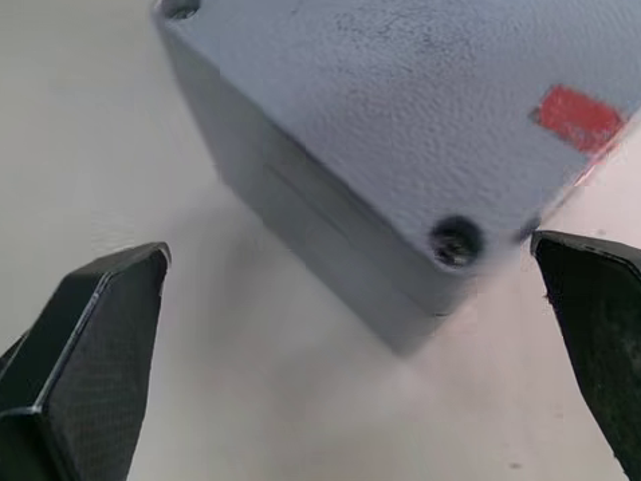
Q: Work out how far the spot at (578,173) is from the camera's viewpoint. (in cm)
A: Looks like 8 cm.
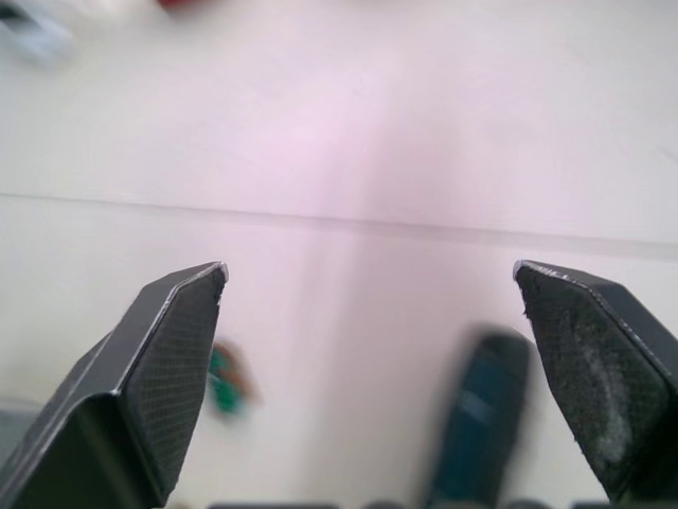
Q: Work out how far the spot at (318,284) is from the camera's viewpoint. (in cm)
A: Looks like 23 cm.
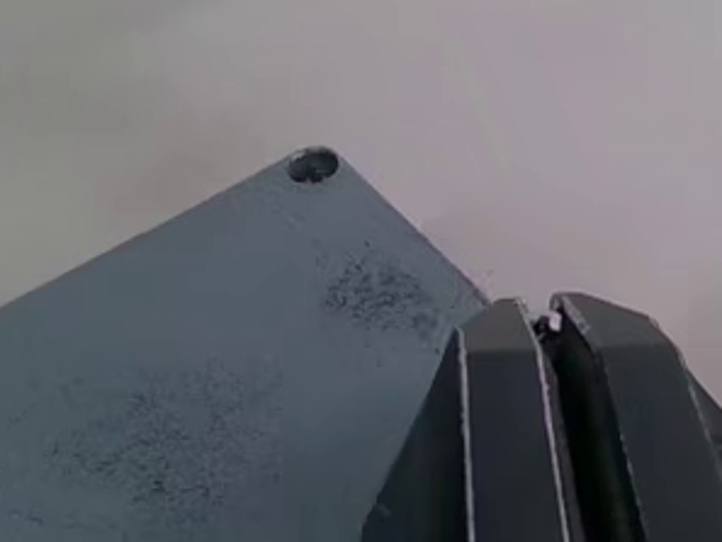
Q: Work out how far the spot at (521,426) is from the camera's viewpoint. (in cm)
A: Looks like 7 cm.
